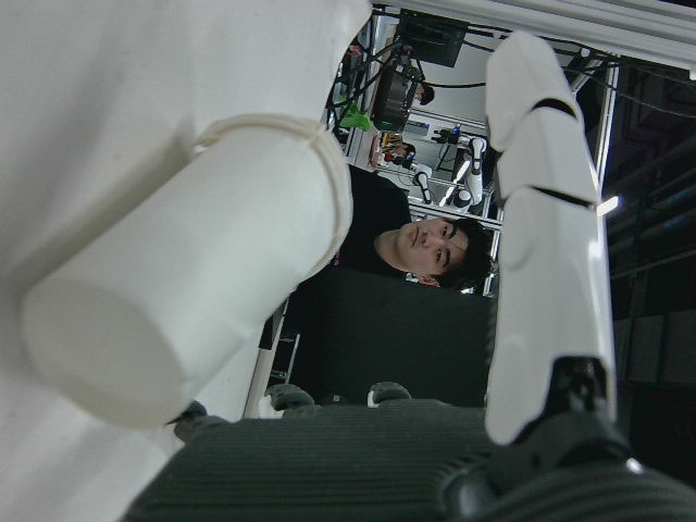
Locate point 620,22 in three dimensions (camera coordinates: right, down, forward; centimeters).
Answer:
(30.9, -27.6, 57.2)

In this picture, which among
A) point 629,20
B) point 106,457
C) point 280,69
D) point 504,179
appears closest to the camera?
point 504,179

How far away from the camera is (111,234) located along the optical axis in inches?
5.99

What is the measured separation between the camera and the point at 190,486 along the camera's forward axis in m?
0.078

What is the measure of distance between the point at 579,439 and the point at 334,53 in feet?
1.787

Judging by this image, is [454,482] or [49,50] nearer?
[454,482]

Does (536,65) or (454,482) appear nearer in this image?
(454,482)

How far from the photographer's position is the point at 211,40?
0.225 metres

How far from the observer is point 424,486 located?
0.077m

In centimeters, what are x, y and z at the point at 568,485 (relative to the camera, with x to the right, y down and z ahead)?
(2.8, 2.8, 6.4)

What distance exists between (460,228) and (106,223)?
1.227 meters

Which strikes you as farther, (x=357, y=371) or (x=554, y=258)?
(x=357, y=371)

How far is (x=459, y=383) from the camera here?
66.5cm

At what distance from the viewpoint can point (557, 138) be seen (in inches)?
3.81

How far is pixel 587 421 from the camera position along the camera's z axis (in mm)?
68

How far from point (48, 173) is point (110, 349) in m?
0.052

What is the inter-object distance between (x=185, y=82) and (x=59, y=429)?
0.141m

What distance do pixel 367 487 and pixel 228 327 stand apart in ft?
0.333

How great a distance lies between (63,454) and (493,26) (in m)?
0.605

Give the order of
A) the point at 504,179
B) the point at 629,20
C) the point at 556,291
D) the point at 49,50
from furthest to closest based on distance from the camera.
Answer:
the point at 629,20 → the point at 49,50 → the point at 504,179 → the point at 556,291

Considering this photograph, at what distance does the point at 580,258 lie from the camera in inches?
3.16

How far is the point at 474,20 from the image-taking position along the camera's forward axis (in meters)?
0.590

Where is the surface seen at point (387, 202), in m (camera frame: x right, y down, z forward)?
(0.111, -0.179, 1.463)
